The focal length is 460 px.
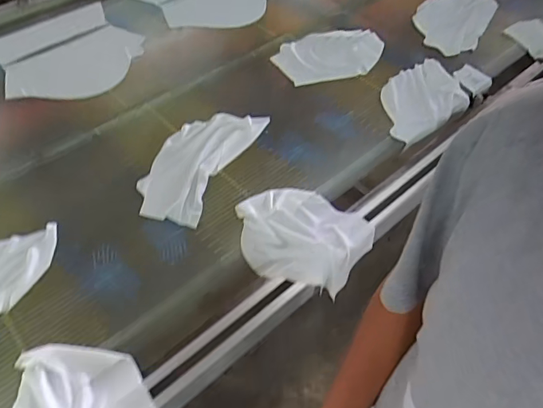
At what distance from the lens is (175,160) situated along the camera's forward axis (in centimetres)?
102.3

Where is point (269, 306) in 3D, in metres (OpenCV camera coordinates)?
(-0.003, 0.177, 0.782)

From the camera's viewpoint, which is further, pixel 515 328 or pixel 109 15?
pixel 109 15

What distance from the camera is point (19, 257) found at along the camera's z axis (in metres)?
0.864

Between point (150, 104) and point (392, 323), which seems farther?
point (150, 104)

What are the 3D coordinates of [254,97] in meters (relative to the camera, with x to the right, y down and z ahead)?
(-0.044, -0.269, 1.148)

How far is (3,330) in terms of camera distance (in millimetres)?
793

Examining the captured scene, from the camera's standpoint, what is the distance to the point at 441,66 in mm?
1272

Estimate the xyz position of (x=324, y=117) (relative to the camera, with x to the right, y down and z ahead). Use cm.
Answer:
(13.3, -21.6, 114.2)

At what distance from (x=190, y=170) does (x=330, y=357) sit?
891 millimetres

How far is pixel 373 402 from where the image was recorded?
1.673 ft

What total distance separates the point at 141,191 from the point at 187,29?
587 mm

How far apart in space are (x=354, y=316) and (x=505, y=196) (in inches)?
54.37

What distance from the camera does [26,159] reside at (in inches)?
40.77

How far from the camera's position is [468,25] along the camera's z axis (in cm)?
142.0

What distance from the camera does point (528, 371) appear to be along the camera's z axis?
9.69 inches

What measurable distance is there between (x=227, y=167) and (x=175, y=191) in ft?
0.423

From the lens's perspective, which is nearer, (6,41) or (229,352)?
(229,352)

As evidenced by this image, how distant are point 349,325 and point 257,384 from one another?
0.372 meters

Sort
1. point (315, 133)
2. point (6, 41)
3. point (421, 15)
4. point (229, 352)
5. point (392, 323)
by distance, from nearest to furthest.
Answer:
point (392, 323) < point (229, 352) < point (315, 133) < point (6, 41) < point (421, 15)

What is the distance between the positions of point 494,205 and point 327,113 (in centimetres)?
90.7

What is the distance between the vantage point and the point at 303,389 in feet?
4.736

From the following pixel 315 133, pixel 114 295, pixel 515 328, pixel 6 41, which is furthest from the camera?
pixel 6 41
